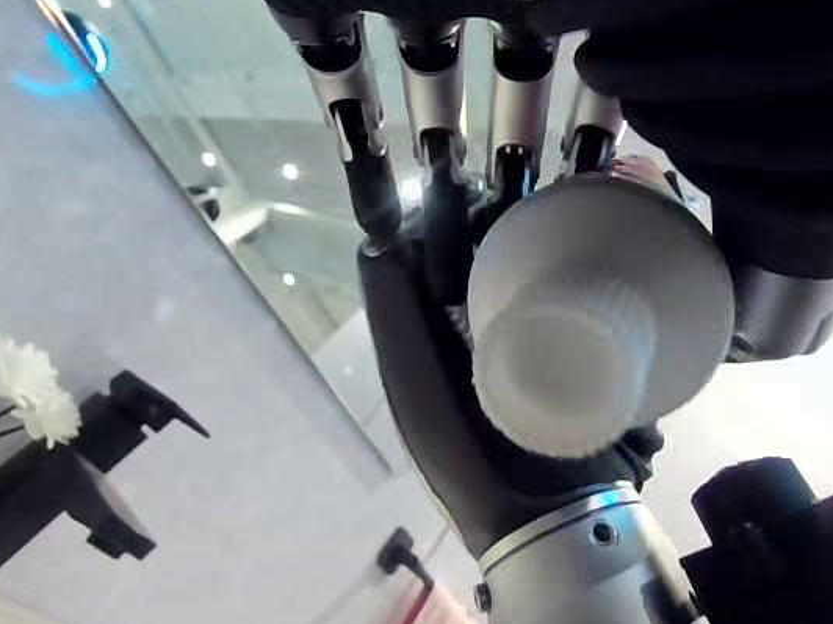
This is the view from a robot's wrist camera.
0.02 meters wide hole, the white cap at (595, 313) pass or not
no
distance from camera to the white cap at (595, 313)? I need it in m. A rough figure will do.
I'd estimate 0.07 meters.
